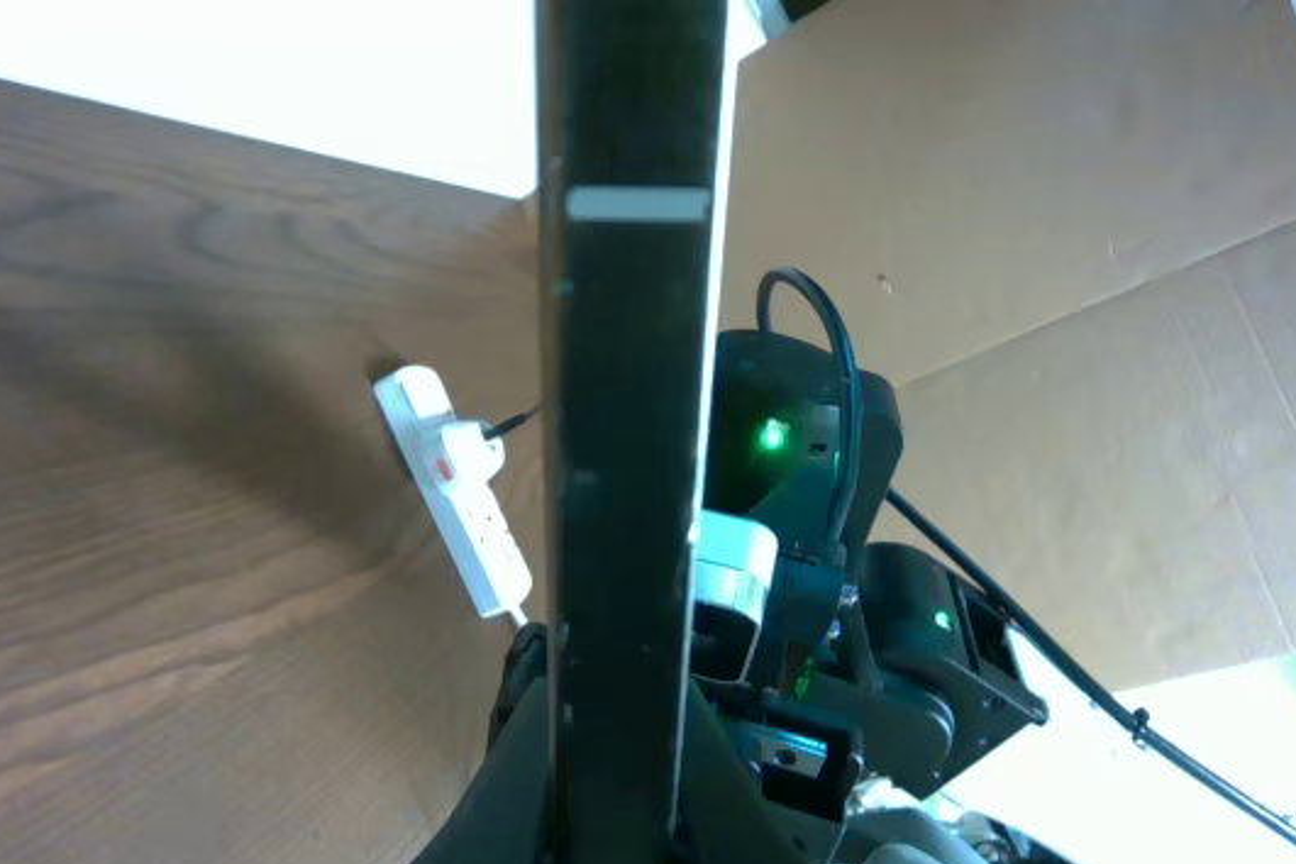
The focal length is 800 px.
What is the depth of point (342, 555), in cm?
52.0
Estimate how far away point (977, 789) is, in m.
0.277
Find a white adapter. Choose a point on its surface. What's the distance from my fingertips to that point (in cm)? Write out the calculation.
Where the fingertips would meet: at (610, 721), depth ≈ 9.5 cm
White adapter: at (452, 455), depth ≈ 58.8 cm
Forward = object depth - fingertip depth = 58.8 - 9.5 = 49.3 cm
Right of the fingertips ≈ -12.2 cm
Down from the fingertips ≈ -2.3 cm
Straight-line distance = sqrt(forward^2 + right^2 + down^2) = sqrt(49.3^2 + (-12.2)^2 + (-2.3)^2) = 50.8 cm
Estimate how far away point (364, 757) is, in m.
0.471
